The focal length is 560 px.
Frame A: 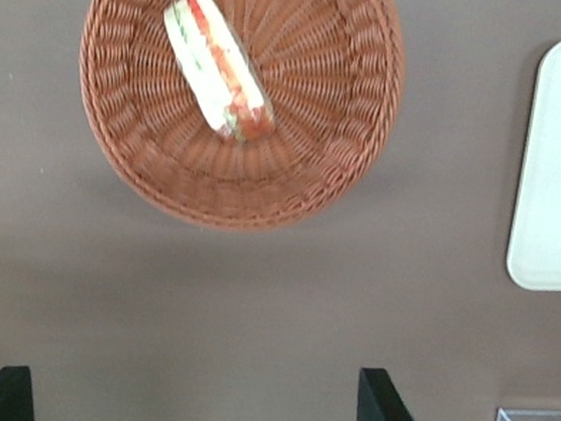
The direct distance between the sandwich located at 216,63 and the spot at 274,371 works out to 366 mm.
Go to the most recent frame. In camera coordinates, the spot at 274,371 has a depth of 645 mm.
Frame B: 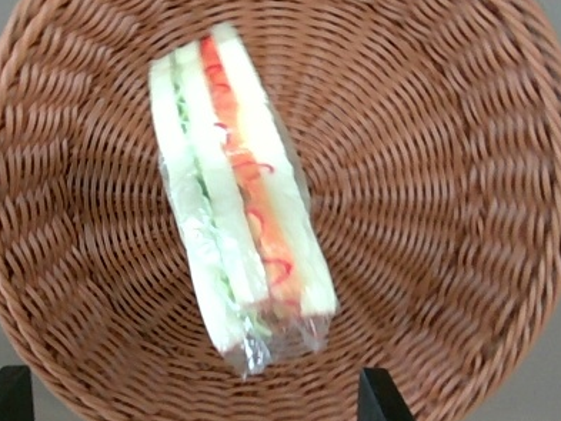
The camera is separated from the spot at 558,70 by 255 mm.
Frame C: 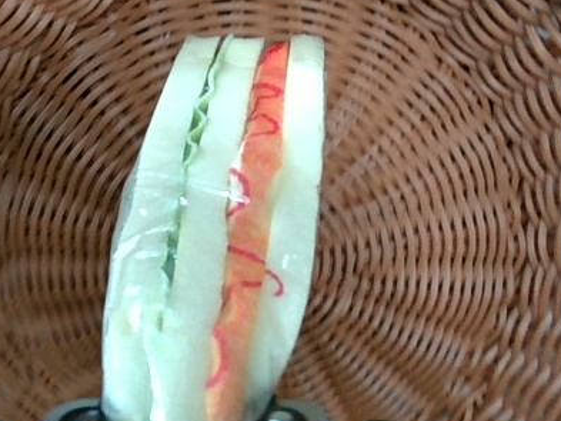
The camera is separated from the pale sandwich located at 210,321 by 131 mm.
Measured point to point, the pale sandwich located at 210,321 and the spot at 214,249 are 18 mm apart.
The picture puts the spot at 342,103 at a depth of 212 mm.
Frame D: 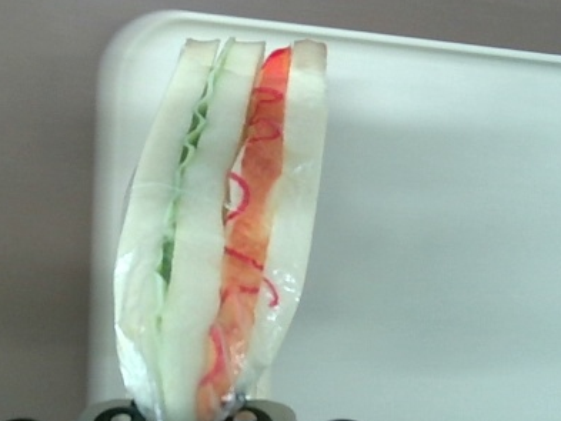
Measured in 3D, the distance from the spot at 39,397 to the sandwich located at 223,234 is 231 mm.
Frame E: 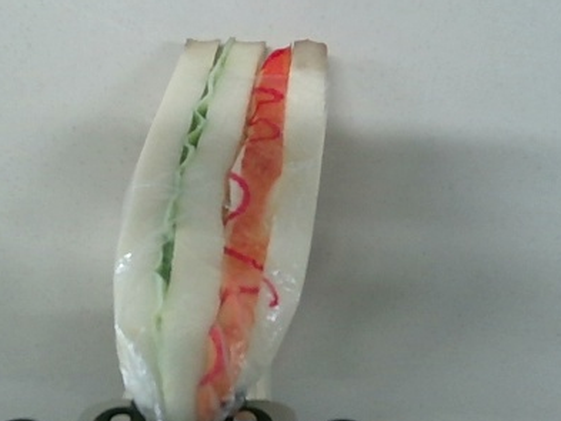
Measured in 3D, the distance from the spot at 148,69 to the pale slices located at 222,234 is 83 mm.
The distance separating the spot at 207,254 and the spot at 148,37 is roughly 92 mm.
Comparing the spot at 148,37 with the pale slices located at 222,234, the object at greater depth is the spot at 148,37.
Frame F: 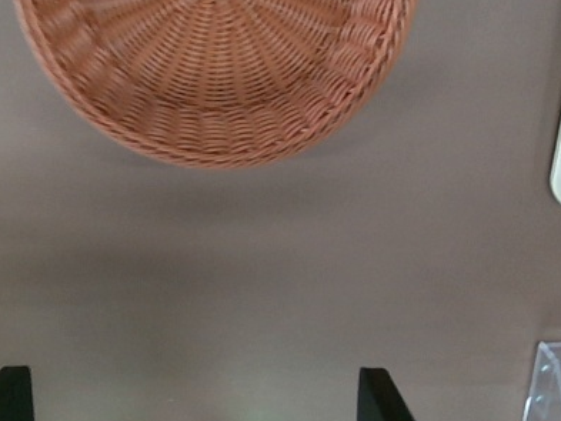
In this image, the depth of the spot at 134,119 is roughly 442 mm.
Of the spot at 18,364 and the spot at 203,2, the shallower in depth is the spot at 203,2.
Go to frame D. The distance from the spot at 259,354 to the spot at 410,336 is 204 mm.
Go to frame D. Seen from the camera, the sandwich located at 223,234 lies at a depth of 137 mm.
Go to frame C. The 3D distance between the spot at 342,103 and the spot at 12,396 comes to 180 mm.
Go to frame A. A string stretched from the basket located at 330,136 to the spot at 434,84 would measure 118 mm.
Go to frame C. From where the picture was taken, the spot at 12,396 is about 224 mm away.
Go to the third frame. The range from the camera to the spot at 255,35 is 206 mm.
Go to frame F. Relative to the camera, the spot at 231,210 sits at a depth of 524 mm.
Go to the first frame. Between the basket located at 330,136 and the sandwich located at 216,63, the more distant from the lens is the basket.
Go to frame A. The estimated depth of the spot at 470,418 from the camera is 678 mm.
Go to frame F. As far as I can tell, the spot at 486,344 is 605 mm from the camera.
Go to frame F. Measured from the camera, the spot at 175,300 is 562 mm away.
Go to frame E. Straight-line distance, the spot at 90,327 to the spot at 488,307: 161 mm.
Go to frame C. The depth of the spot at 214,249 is 138 mm.
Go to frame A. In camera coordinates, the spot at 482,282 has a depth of 630 mm.
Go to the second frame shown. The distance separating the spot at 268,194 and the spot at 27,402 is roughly 109 mm.
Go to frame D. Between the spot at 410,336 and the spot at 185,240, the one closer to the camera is the spot at 185,240.
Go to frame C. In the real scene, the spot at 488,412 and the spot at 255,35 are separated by 180 mm, point to point.
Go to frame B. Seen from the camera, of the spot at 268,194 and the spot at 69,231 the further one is the spot at 69,231.
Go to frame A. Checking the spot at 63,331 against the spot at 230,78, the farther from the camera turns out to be the spot at 63,331.
